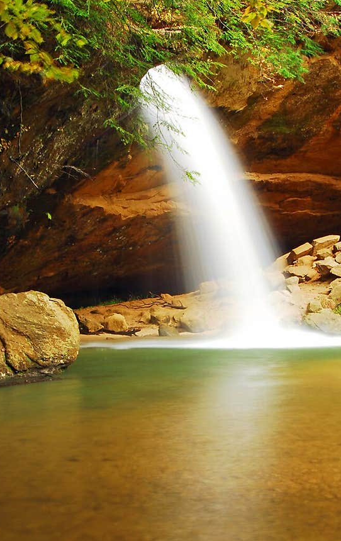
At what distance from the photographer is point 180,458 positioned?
119 inches

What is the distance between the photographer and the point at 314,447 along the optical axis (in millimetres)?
3138

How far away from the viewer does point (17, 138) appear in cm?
805

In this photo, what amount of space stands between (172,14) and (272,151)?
7.22 metres

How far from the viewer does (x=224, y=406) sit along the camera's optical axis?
459cm

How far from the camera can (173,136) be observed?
13.7 m

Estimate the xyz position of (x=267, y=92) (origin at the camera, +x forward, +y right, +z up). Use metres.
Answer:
(12.97, 2.32, 4.23)

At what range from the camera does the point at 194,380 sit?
6.25 metres

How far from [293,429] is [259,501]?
1353 mm

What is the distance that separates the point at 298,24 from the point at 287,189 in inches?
224

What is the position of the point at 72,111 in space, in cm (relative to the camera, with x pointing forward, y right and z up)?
(854, -155, 251)

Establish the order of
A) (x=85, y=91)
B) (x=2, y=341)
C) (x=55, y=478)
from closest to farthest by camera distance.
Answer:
(x=55, y=478), (x=2, y=341), (x=85, y=91)

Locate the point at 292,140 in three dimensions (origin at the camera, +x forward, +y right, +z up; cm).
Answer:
(1470, 331, 352)

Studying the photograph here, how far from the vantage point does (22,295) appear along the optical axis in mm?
6981

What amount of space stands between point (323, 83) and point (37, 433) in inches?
477

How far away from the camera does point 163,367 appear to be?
749cm

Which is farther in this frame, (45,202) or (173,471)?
(45,202)

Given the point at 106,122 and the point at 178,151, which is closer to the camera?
the point at 106,122

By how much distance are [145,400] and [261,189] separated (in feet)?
38.8

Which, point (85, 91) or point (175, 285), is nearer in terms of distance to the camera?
point (85, 91)

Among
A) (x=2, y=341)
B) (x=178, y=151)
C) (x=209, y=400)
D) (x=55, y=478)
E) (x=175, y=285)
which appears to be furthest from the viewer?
(x=175, y=285)

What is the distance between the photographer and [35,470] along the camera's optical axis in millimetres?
2830

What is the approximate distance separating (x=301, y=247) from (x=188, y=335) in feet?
16.8
